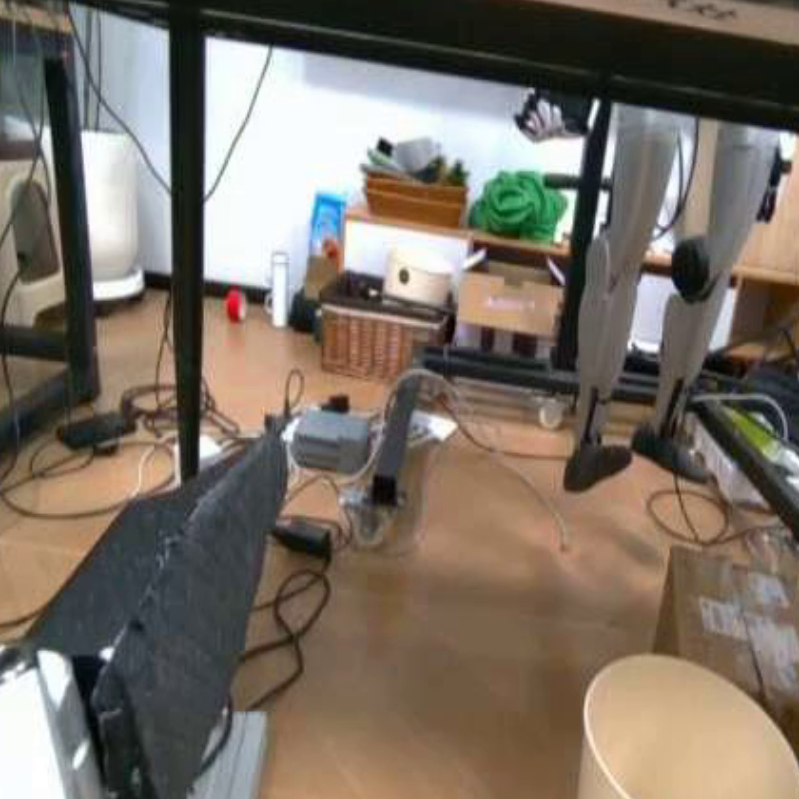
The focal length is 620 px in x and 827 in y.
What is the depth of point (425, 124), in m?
2.53
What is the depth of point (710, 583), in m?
1.00
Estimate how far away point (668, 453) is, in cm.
141.7
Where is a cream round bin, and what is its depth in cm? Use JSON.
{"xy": [687, 780], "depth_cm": 75.0}
